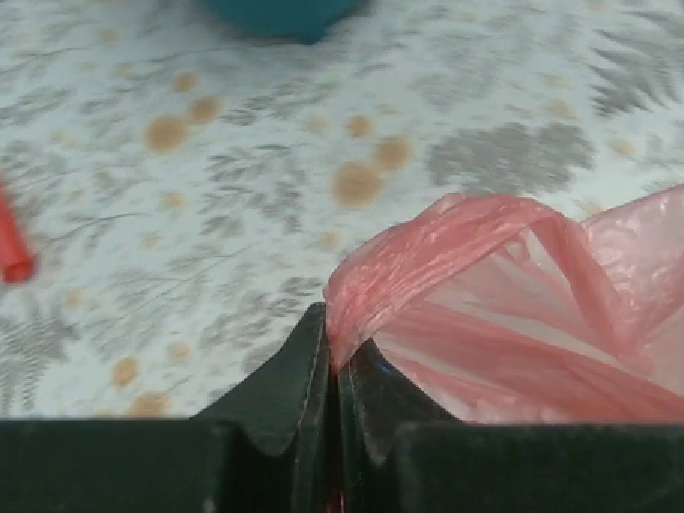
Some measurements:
(1) What's the distance from my viewpoint to the spot at pixel x=426, y=8? Roughly is fine.
Solution: 53 centimeters
(2) What is the direct line distance between the spot at pixel x=564, y=187 and the spot at pixel x=409, y=211? Roughly is fine.
Solution: 12 centimeters
(3) what is distance between the spot at pixel x=152, y=363 and the spot at pixel x=620, y=122
Roughly is fine.
Solution: 42 centimeters
(4) Is the distance from the camera to the spot at pixel x=152, y=363 greater than the distance to the spot at pixel x=5, y=38? (Y/N)
Solution: N
(5) i need the depth for the spot at pixel x=620, y=122
Roughly is fine.
Solution: 47 centimeters
